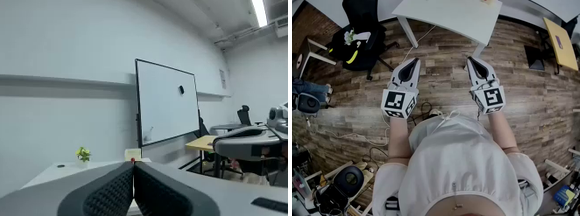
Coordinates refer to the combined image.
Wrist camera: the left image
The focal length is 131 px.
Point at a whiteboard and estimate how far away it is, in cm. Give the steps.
Position in the image: (165, 102)
Edge pixels: (166, 65), (169, 140)
Apparent size = √((169 - 166)² + (140 - 65)²) = 75 px
True size ≈ 92.8 cm
Depth = focal length × true size / apparent size = 131 × 92.8 / 75 = 162.1 cm
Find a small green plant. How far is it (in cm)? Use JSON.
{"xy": [83, 155], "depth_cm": 87.7}
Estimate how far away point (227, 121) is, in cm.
329.1
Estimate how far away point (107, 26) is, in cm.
144.1
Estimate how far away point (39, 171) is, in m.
0.948
